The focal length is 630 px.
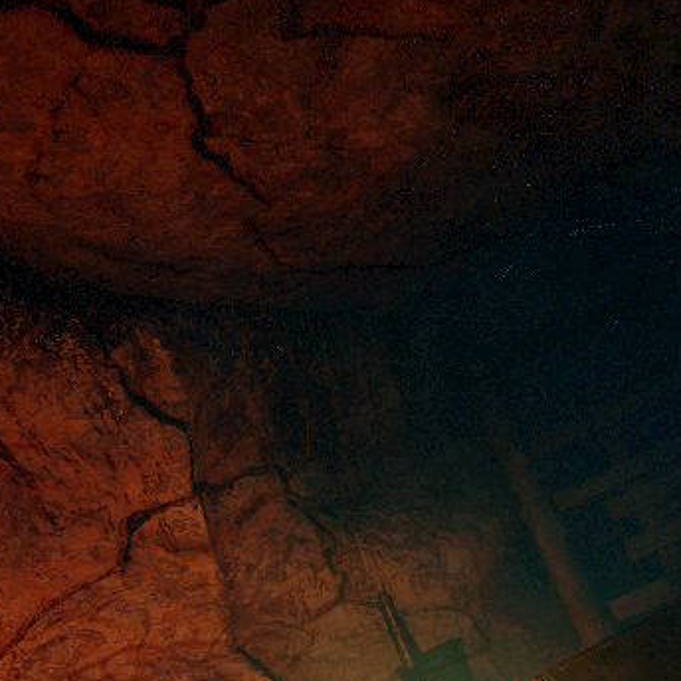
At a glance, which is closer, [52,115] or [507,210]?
[52,115]

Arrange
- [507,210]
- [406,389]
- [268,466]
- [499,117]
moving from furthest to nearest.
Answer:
[406,389]
[268,466]
[507,210]
[499,117]

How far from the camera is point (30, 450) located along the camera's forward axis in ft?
17.0

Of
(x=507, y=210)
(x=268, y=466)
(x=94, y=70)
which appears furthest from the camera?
(x=268, y=466)

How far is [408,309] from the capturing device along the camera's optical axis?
24.3 ft

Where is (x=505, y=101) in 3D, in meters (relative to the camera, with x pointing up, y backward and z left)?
(1.60, -4.58, -1.16)

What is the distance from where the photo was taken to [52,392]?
16.7 ft

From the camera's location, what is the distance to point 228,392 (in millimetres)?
6366

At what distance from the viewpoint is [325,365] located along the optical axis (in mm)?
7037

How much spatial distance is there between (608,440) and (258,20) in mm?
5363

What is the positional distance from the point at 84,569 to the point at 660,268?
22.4ft

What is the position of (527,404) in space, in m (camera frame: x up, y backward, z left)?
(-0.83, -7.98, -2.45)

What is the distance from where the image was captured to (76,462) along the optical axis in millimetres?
5399

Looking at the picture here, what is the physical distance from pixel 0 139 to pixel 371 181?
2.36 m

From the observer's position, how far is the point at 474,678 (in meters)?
6.70

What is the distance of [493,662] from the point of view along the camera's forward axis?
6852 mm

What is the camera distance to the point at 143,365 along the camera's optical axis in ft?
18.2

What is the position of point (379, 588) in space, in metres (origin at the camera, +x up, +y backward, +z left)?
(-2.77, -6.74, -0.42)

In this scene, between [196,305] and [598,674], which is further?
[196,305]

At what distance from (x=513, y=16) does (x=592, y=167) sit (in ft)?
7.03

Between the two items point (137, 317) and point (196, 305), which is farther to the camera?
point (196, 305)

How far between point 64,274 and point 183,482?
1881mm

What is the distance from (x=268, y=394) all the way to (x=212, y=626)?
2.37 metres
